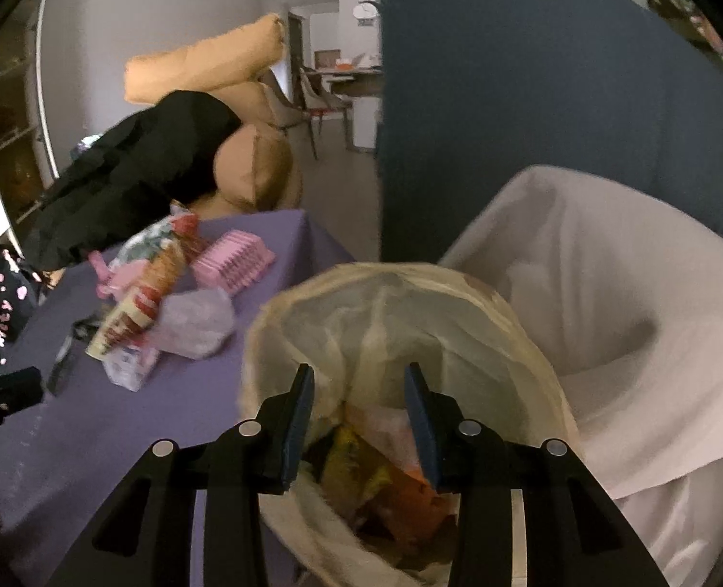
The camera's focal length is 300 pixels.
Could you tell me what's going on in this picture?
A black two-fingered gripper is held over a bin lined with a yellowish plastic bag, beside a purple-covered table with wrappers and a pink item on it, in a room with a tan cushioned seat.
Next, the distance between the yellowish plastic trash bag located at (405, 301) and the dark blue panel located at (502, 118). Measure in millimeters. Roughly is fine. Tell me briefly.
I'd say 219 millimetres.
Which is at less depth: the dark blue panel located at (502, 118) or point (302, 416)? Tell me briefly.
That's point (302, 416).
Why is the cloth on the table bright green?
It isn't green; it's purple.
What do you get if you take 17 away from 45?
28
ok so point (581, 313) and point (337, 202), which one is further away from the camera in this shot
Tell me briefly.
Point (337, 202) is further away.
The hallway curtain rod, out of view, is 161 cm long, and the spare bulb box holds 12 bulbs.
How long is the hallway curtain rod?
161 cm
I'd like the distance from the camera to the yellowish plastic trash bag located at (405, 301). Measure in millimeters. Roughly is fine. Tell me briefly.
Around 266 millimetres.
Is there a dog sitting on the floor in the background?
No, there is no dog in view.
